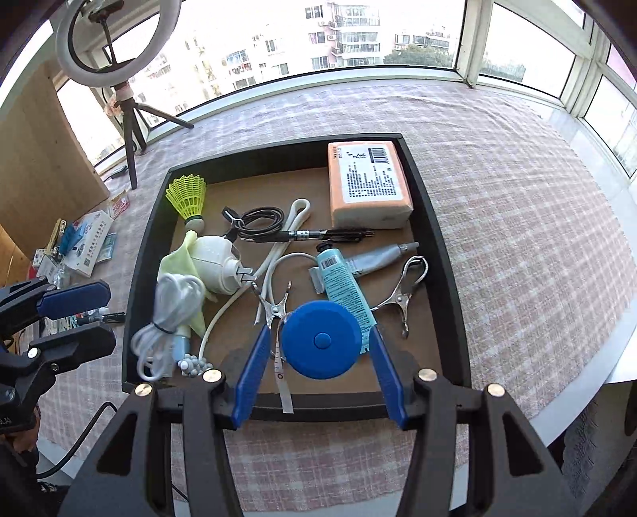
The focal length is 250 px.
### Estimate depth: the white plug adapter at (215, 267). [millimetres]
220 mm

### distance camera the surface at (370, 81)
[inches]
18 in

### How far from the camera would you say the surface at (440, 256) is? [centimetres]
21 cm

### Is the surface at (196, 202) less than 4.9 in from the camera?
No

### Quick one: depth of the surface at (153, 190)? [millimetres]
364 mm

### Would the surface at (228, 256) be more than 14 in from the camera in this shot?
No

